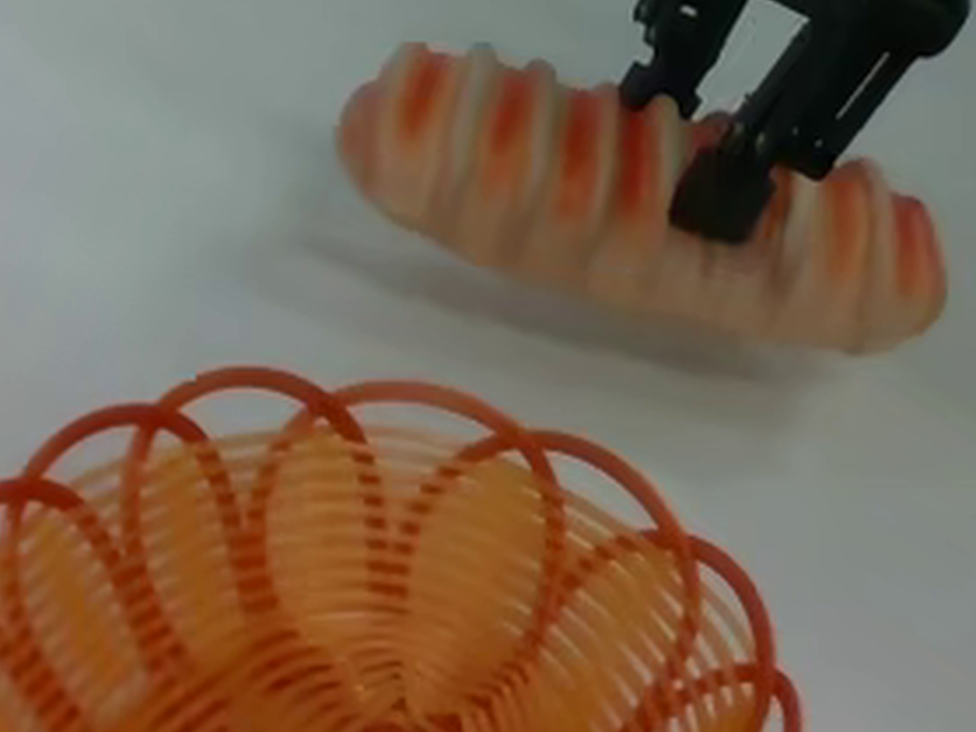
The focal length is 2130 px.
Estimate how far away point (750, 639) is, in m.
0.361
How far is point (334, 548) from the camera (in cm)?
37.0
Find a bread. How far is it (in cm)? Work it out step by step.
Location: (501, 152)
Opposite edges: (344, 112), (941, 301)
Apparent span = √((941 − 344)² + (301 − 112)²) = 626 px
Actual span ≈ 13.9 cm
Depth = focal length × actual span / apparent span = 2130 × 13.9 / 626 = 47.3 cm
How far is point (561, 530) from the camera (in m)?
0.381
